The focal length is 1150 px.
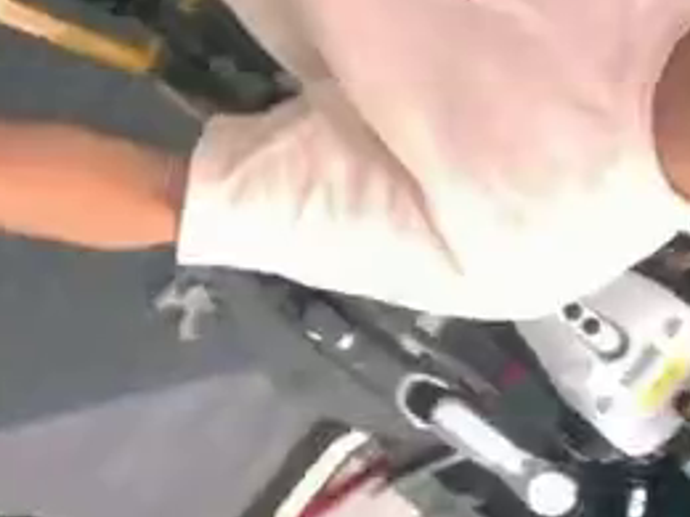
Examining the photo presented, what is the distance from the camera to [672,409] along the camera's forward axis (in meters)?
1.921

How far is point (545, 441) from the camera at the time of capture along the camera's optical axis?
2032mm

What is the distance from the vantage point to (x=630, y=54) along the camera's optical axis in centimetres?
77.8

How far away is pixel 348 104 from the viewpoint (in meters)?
0.849

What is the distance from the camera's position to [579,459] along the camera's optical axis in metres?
2.030

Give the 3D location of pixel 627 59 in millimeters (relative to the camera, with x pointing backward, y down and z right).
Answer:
(-778, -136, 194)

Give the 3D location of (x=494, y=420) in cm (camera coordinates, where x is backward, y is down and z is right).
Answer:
(-203.0, 29.0, 27.1)

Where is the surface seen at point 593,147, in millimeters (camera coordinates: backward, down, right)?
(-786, -77, 173)

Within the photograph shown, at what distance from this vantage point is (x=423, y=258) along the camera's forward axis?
0.832 metres

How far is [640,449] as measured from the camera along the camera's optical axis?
6.388 feet

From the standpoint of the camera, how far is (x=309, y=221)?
81.4 centimetres

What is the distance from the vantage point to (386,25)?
2.728 ft
